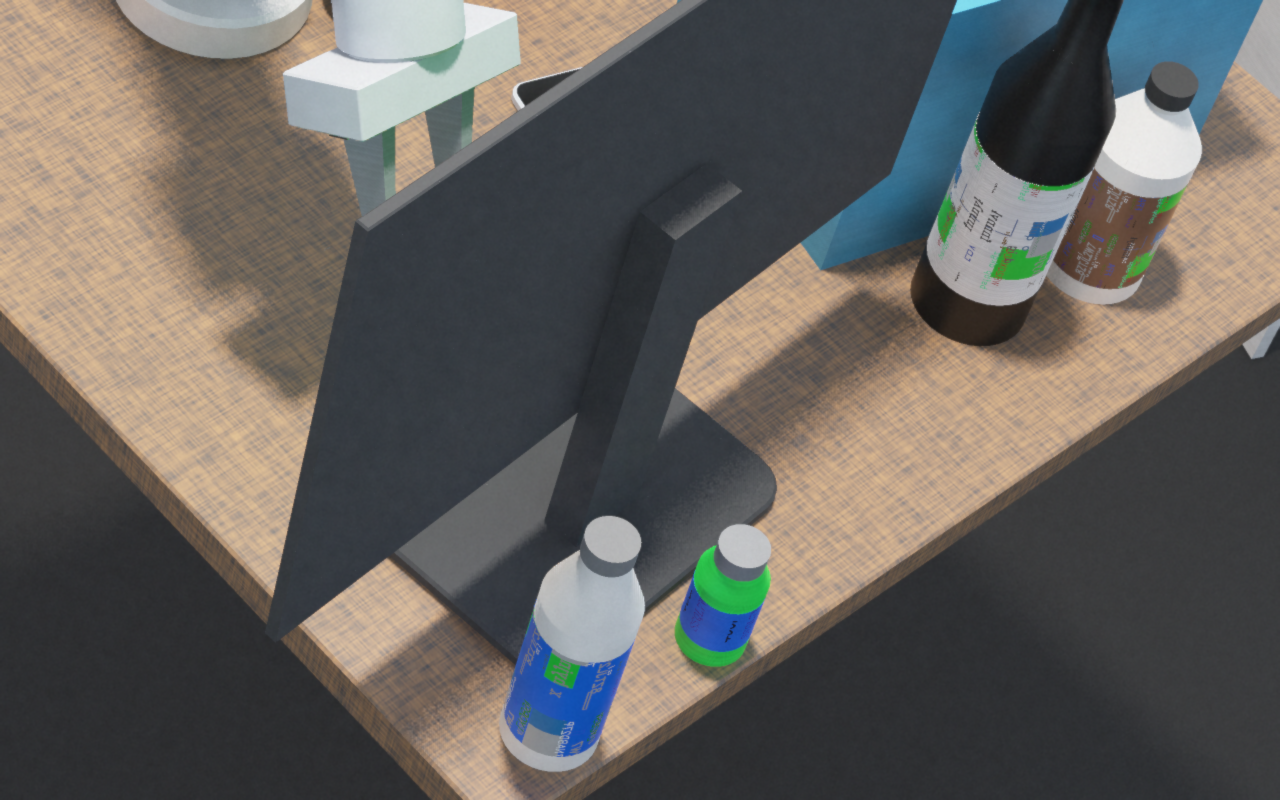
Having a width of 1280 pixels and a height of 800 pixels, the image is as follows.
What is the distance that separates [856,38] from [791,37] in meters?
0.09

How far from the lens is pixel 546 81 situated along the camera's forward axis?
7.527 feet

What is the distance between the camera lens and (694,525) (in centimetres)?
209.0

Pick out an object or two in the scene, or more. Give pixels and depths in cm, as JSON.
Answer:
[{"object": "bottle", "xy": [725, 597], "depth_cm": 199.4}]

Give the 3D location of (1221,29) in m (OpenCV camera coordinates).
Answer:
(0.370, -0.235, 2.281)

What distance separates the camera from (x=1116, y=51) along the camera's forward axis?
2.23m

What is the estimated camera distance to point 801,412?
7.135 feet

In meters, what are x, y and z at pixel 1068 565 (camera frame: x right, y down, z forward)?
(0.396, 0.153, 3.319)

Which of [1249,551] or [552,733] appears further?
[1249,551]

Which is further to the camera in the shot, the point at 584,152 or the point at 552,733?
the point at 552,733

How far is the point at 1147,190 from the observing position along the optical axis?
2201mm

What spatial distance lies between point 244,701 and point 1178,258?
1.05 m

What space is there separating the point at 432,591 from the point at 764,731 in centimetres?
113.7

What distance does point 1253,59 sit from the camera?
343.3cm

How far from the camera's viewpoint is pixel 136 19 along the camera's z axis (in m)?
2.25

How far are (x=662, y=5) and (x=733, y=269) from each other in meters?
0.37

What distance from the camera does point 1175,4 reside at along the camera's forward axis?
2226 mm
